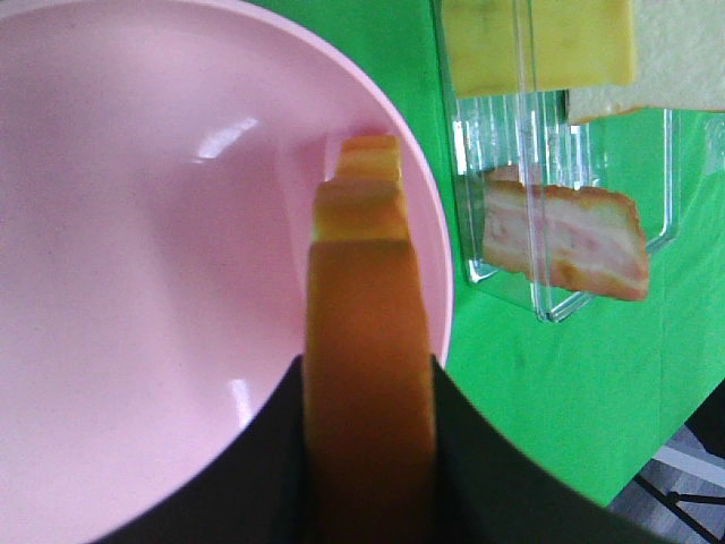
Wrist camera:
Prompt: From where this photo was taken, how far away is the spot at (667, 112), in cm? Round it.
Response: I'd estimate 30 centimeters.

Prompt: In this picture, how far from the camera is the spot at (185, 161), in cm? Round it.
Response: The spot at (185, 161) sits about 17 centimeters away.

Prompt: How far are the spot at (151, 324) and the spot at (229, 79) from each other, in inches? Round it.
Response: About 3 inches apart.

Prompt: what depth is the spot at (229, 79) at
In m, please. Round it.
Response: It's roughly 0.17 meters from the lens.

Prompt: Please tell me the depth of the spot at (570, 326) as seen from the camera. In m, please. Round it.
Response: Around 0.36 meters.

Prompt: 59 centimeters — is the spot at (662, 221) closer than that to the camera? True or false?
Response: True.

